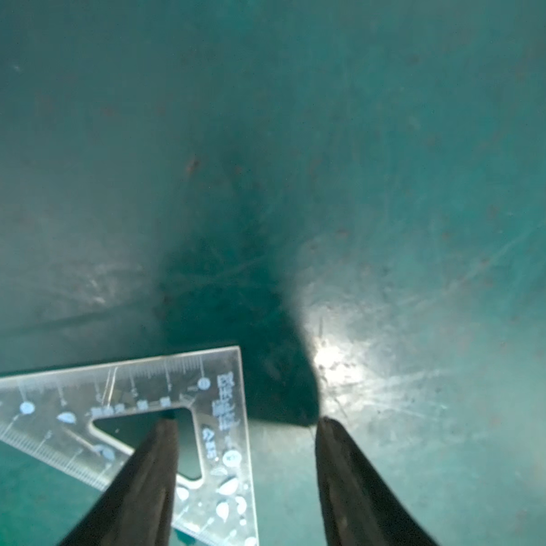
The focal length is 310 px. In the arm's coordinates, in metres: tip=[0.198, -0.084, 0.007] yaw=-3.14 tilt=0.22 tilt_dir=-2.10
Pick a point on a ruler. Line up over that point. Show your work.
Ruler: at (38, 410)
Going straight down, the gripper lands at: (248, 432)
Offset right in the image ≈ -0.062 m
Offset up in the image ≈ 0.013 m
Image right, in the arm's axes = (cos(yaw), sin(yaw)) = (cos(-3.14), sin(-3.14)) = (-1.000, -0.002)
Image up, in the arm's axes = (-sin(yaw), cos(yaw)) = (0.002, -1.000)
Move = offset right × image right + offset up × image up = -0.062 × (-1.000, -0.002) + 0.013 × (0.002, -1.000) = (0.062, -0.013) m
Target = tip + move = (0.198, -0.084) + (0.062, -0.013) = (0.260, -0.097) m
Distance to move = √(0.062² + (-0.013)²) = 0.063 m
Lined up before moving (within 0.02 m)? 0.063 ≥ 0.02, so no
